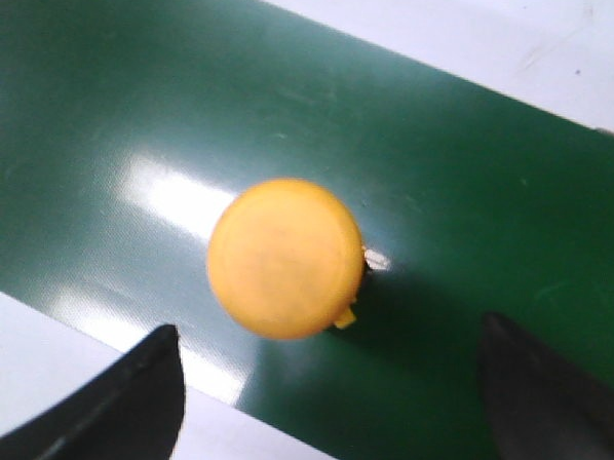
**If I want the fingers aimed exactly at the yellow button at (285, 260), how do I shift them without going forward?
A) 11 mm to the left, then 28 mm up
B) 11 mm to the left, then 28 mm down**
A

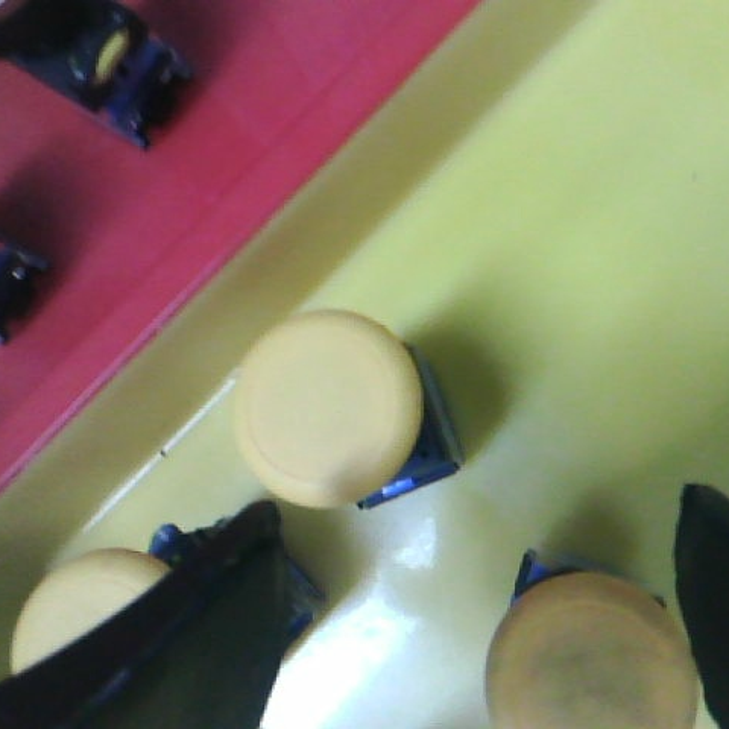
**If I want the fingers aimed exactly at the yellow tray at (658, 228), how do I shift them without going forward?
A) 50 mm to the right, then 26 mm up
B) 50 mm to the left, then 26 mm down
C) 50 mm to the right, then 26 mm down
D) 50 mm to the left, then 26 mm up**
A

